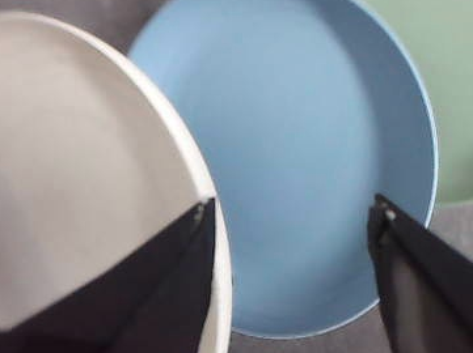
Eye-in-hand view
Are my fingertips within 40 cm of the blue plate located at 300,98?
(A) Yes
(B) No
A
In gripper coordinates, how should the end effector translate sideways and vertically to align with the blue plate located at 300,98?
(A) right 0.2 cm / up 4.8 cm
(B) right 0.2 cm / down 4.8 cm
B
